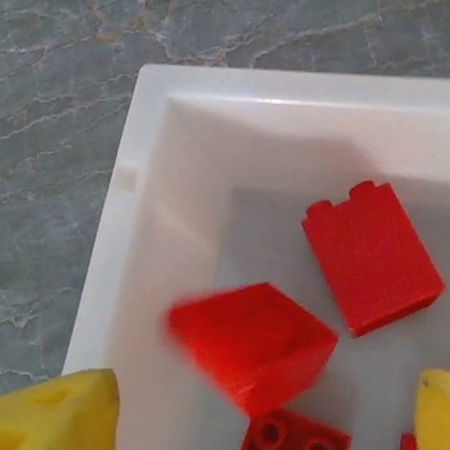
Determine the displacement, expressed in the gripper frame, that brings the fingertips to the containers at pixel (129, 211).
3.6 centimetres to the left, 0.7 centimetres up and 5.5 centimetres forward to reach the containers at pixel (129, 211).
Relative to my fingertips, how far to the side is the blurred red brick at pixel (251, 345)?
Roughly 0.4 centimetres to the left for the blurred red brick at pixel (251, 345).
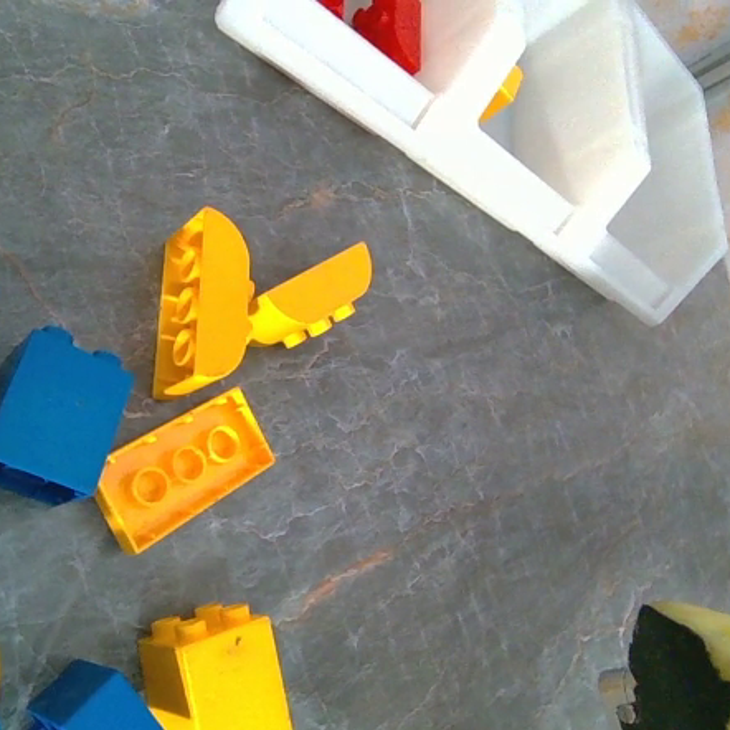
Determine the displacement, expressed in the gripper frame, that brings the fingertips to the glossy yellow cube at pixel (213, 691).
2.7 centimetres to the left, 8.7 centimetres down and 6.3 centimetres forward to reach the glossy yellow cube at pixel (213, 691).
